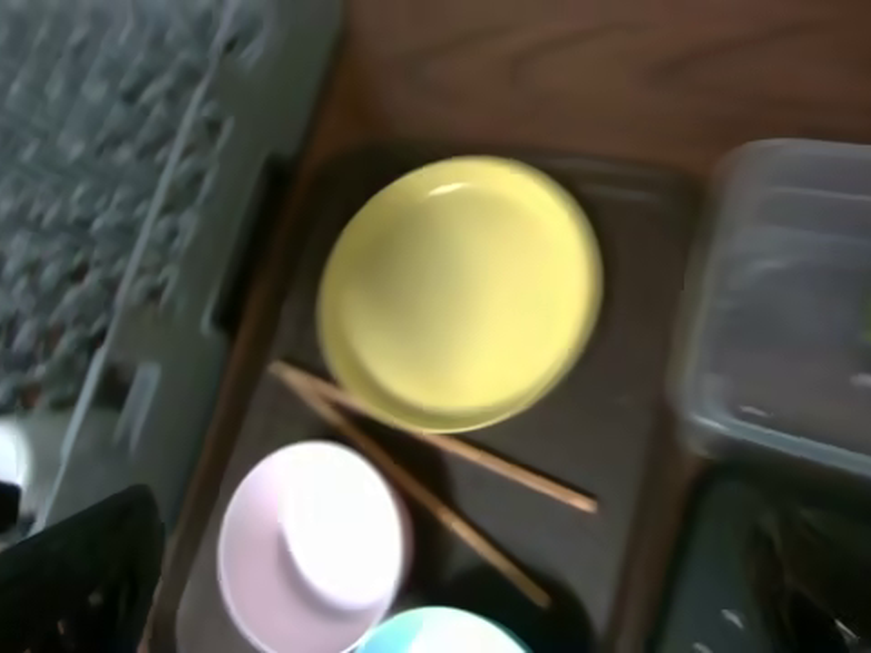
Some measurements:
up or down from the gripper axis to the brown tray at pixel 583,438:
down
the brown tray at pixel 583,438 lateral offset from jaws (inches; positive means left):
-3.1
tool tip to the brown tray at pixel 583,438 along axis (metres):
0.218
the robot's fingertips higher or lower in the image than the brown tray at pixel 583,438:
lower
